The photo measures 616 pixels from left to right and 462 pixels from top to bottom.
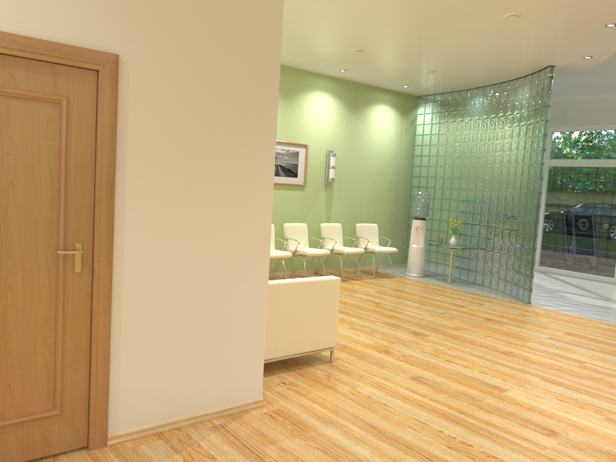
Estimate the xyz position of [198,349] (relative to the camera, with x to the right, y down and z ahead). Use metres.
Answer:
(-0.67, 0.73, 3.26)

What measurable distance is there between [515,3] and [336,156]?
4.48m

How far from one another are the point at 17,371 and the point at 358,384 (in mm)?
2403

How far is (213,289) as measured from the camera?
10.8 feet

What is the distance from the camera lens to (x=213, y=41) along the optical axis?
3.11 m

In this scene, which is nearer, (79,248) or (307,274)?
(79,248)

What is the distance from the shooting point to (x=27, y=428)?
2707 millimetres

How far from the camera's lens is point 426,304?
720 cm

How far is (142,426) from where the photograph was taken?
3088 mm

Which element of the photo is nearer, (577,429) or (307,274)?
(577,429)

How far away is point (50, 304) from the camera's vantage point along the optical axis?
2.71 metres

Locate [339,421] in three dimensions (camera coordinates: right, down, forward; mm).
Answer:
(204, 1232, 3440)

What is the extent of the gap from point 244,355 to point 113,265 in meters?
1.08

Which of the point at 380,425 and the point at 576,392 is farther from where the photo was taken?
the point at 576,392

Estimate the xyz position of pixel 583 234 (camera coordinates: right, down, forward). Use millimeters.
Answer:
(5446, 65, 10534)

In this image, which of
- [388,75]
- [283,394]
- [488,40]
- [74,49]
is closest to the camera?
[74,49]

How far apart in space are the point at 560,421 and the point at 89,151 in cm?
346

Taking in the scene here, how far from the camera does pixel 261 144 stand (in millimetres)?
3396

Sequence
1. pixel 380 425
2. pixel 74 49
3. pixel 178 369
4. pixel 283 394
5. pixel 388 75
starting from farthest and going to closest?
pixel 388 75
pixel 283 394
pixel 380 425
pixel 178 369
pixel 74 49

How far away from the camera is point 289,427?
332 centimetres

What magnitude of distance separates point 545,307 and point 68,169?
6789 millimetres

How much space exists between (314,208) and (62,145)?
6.52 metres

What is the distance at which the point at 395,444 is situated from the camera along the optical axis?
318 cm
